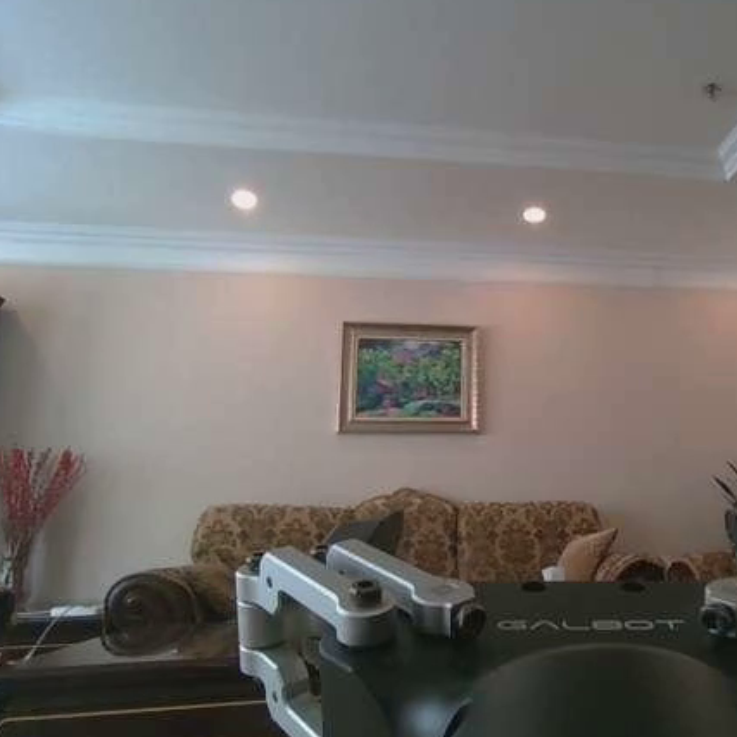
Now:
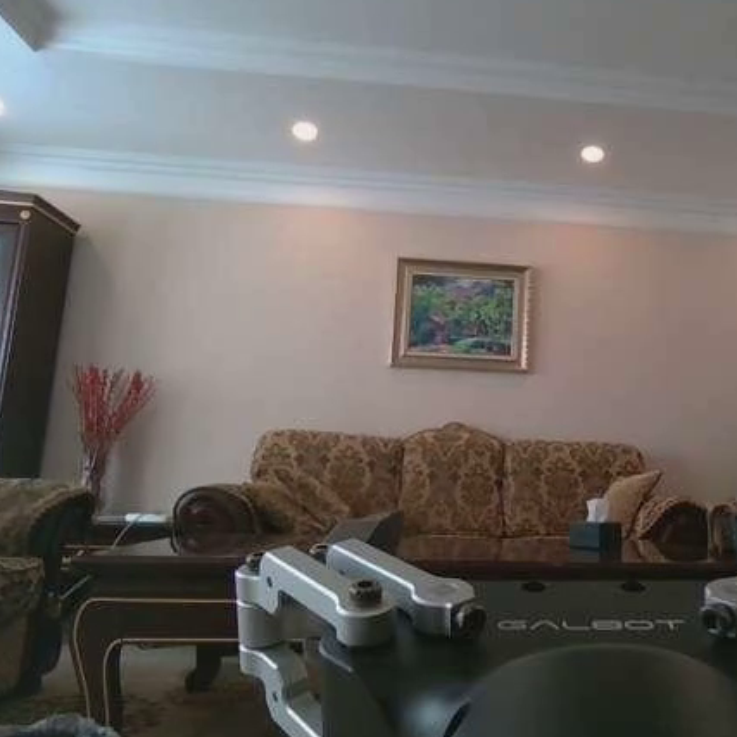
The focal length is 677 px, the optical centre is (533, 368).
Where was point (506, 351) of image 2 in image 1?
[456, 412]
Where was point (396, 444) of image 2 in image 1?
[345, 514]
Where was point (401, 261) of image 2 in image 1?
[346, 325]
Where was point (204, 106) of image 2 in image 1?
[139, 176]
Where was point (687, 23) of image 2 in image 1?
[620, 92]
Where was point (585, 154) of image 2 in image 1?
[528, 215]
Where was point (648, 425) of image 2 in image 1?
[601, 480]
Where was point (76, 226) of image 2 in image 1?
[0, 301]
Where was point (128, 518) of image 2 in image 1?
[54, 613]
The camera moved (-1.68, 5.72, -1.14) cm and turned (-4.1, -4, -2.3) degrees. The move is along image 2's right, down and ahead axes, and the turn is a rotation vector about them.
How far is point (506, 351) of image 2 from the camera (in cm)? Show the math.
Same point in image 1: (456, 412)
Lens distortion: small
With the camera's turn undone = (456, 412) rotated by (4.1, 4, 2.3) degrees = (503, 361)
Disparity in y = 361 - 351 = 10 px
Pixels from centre = 361 - 368 = -7 px
Depth = (focal length × move down - pixels from centre × move ahead) / disparity = (677 × 5.72 - (-7) × (-1.14)) / 10 = (3872.44 - 7.98) / 10 = 3864.46 / 10 = 386.4 cm
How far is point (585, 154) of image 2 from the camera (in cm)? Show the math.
Same point in image 1: (528, 215)
Lens distortion: small
With the camera's turn undone = (528, 215) rotated by (4.1, 4, 2.3) degrees = (583, 164)
Disparity in y = 164 - 154 = 10 px
Pixels from centre = 164 - 368 = -204 px
Depth = (focal length × move down - pixels from centre × move ahead) / disparity = (677 × 5.72 - (-204) × (-1.14)) / 10 = (3872.44 - 232.56) / 10 = 3639.88 / 10 = 364.0 cm
